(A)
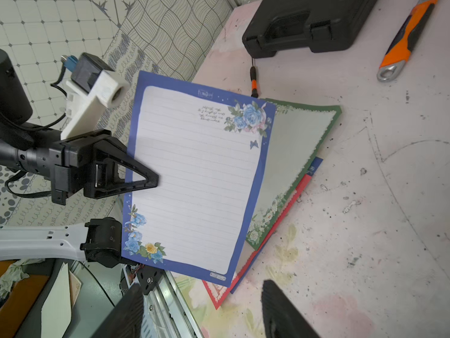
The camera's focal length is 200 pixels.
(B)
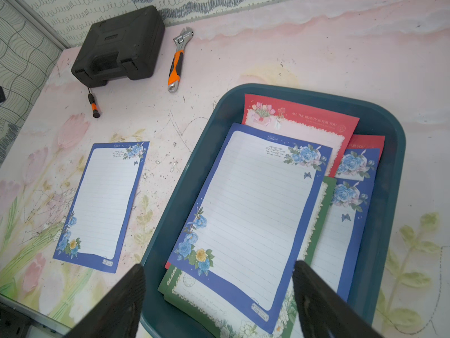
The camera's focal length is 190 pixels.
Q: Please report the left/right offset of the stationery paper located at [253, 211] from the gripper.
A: Right by 5.6 centimeters.
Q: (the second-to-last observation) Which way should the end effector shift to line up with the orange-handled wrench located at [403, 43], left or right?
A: Right.
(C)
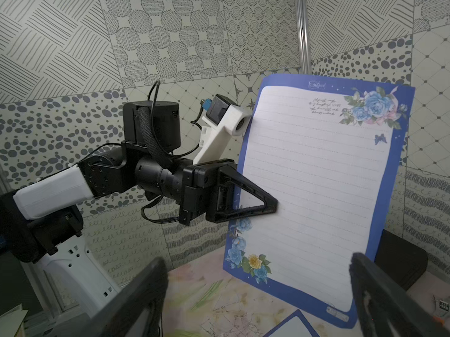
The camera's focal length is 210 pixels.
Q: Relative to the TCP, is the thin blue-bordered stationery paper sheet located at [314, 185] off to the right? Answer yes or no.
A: Yes.
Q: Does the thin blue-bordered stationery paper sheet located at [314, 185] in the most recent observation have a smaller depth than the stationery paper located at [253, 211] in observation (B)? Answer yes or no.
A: Yes.
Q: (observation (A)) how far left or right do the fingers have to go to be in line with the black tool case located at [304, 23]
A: Right by 18.4 centimeters.
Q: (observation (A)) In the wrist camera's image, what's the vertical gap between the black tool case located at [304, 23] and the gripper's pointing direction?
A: Up by 15.3 centimeters.
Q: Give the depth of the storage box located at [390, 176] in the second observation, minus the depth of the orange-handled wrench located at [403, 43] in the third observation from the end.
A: -7.3 centimeters.
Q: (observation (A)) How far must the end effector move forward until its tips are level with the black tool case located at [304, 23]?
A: Roughly 37.5 centimeters.
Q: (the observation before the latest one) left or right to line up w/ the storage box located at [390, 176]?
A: Right.
